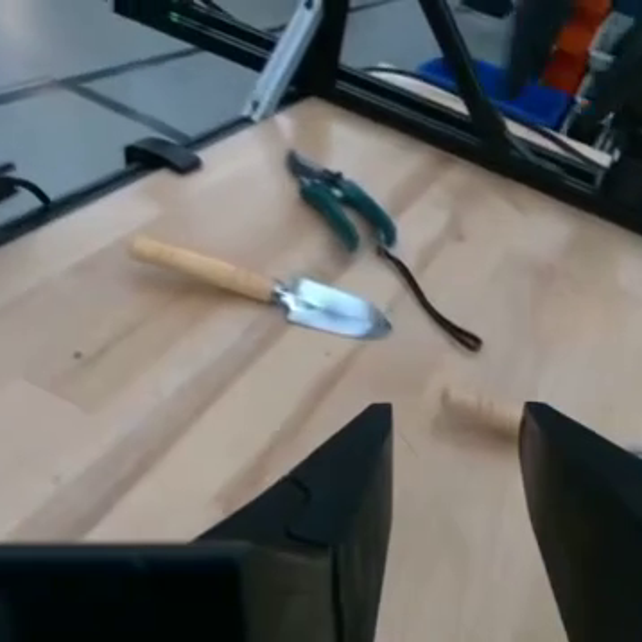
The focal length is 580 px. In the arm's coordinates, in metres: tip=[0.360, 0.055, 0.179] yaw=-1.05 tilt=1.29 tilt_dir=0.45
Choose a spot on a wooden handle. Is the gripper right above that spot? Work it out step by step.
Wooden handle: at (208, 269)
Going straight down, the gripper lands: below the image
Offset right in the image ≈ -0.103 m
Offset up in the image ≈ 0.244 m
Image right, in the arm's axes = (cos(yaw), sin(yaw)) = (cos(-1.05), sin(-1.05)) = (0.498, -0.867)
Image up, in the arm's axes = (-sin(yaw), cos(yaw)) = (0.867, 0.498)
Move = offset right * image right + offset up * image up = -0.103 * (0.498, -0.867) + 0.244 * (0.867, 0.498) = (0.160, 0.211) m
New position = tip + move = (0.360, 0.055) + (0.160, 0.211) = (0.520, 0.266) m
Length of the move = sqrt(0.160^2 + 0.211^2) = 0.265 m
Lined up (within 0.02 m)? 0.265 >= 0.02, so no
